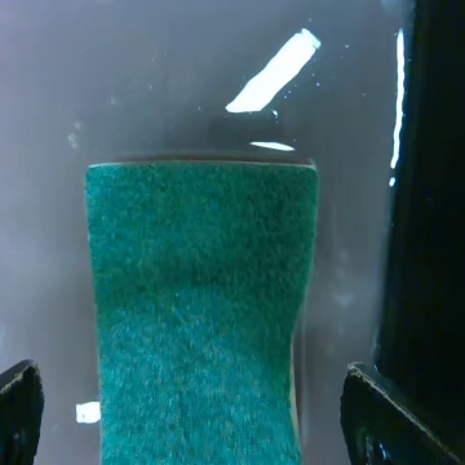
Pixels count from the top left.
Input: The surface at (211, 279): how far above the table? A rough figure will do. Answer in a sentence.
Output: Its height is 2 cm.
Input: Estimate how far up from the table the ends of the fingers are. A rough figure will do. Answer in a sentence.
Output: I'd estimate 4 cm.
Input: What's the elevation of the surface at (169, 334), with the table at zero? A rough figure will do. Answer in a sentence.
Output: It's 2 cm up.
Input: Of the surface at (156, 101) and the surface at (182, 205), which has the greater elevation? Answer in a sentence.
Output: It's the surface at (182, 205).
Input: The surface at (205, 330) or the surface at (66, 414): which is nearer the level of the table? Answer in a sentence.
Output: The surface at (66, 414) is lower.
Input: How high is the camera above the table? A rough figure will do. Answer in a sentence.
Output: The camera is at 13 cm.
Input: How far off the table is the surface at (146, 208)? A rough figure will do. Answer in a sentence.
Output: Its height is 2 cm.
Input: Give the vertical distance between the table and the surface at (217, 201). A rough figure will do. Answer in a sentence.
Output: It's 2 cm up.
